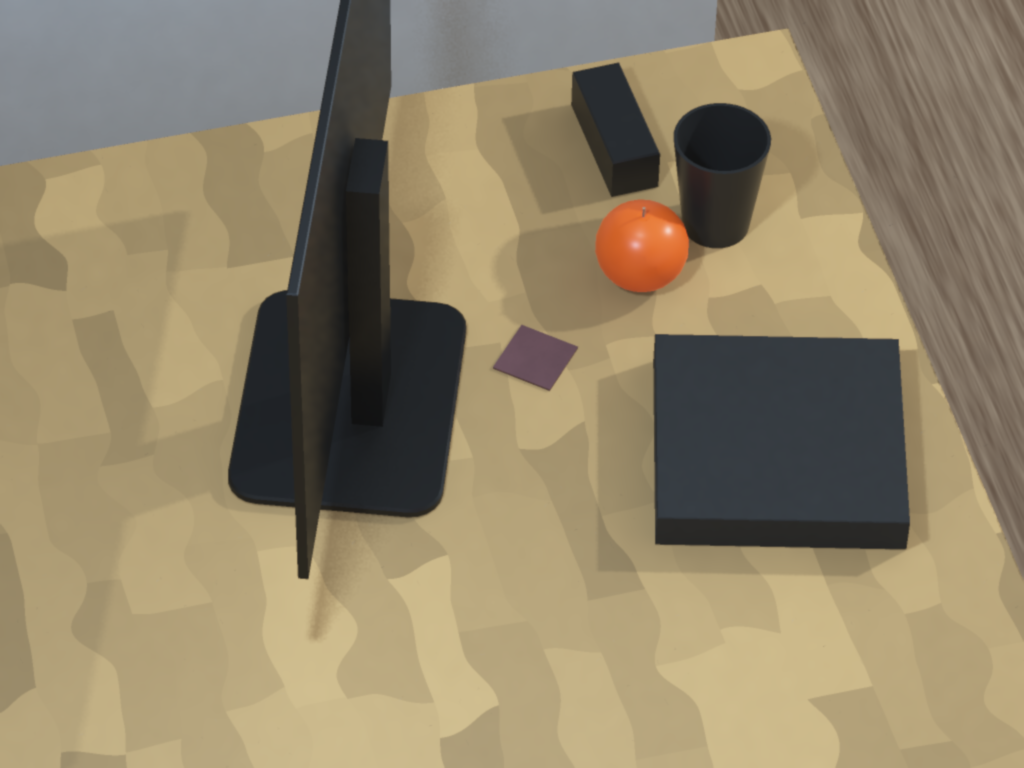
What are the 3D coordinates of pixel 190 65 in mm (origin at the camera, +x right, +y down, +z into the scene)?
(-291, -289, 3754)

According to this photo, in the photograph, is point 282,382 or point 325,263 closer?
point 325,263

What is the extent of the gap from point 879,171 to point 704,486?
3.871 ft

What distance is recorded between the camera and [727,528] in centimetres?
320.0

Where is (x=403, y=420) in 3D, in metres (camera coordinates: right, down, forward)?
(-0.086, 0.029, 3.282)

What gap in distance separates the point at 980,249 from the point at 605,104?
895 mm

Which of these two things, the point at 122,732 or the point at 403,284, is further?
the point at 403,284

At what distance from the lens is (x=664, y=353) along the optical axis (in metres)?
3.30

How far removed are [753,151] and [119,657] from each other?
68.6 cm

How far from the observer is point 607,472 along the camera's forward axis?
3.26m

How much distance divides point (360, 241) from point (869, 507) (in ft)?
1.47

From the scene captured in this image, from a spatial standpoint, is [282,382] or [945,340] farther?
[945,340]

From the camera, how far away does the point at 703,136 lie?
11.161 ft

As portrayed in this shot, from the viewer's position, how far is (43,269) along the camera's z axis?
339.4 cm

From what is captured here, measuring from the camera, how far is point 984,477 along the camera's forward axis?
406.2 cm

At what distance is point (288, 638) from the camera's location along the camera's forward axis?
3153mm

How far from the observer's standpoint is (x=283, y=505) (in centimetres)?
323.3
